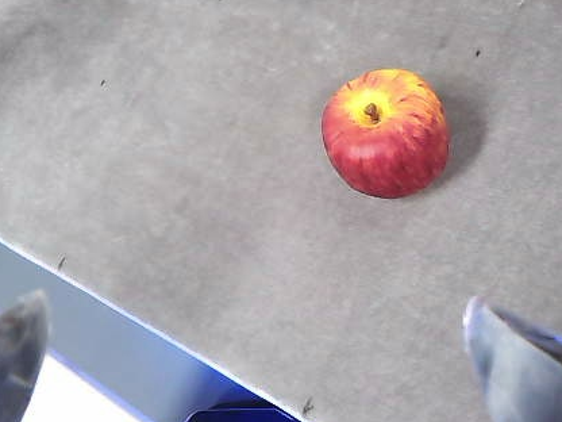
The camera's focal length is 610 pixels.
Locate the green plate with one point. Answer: I can't see the green plate here.
